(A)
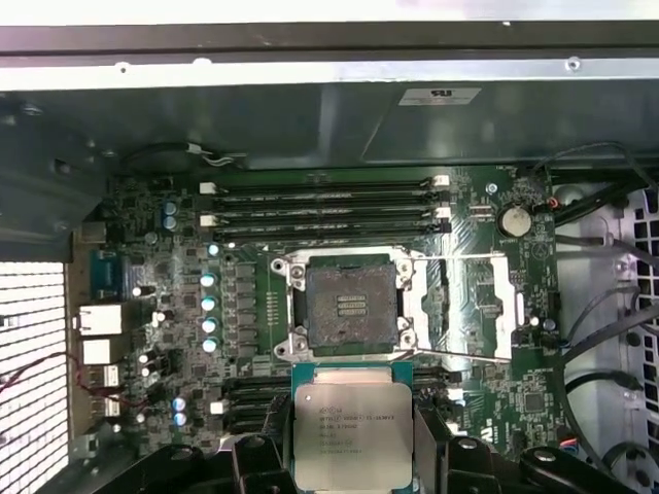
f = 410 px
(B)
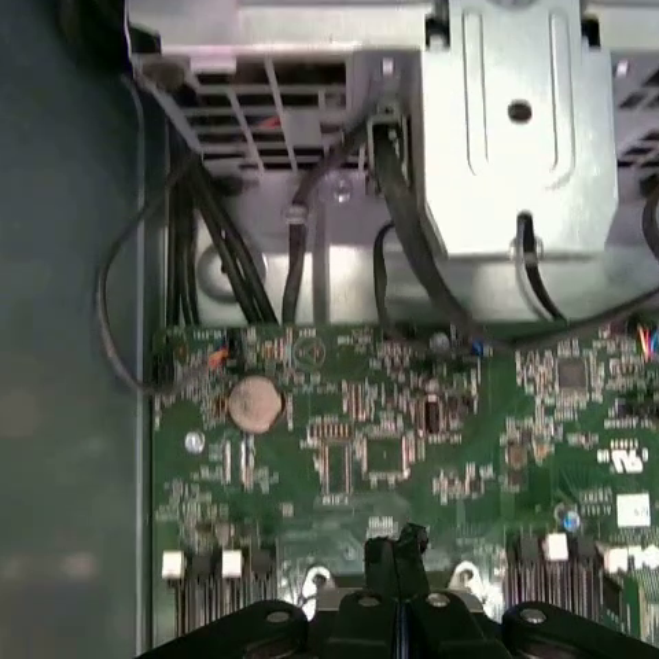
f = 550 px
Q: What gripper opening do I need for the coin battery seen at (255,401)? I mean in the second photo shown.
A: 2 centimeters
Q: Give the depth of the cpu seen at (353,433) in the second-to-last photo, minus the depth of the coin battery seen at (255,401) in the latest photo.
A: -6 centimeters
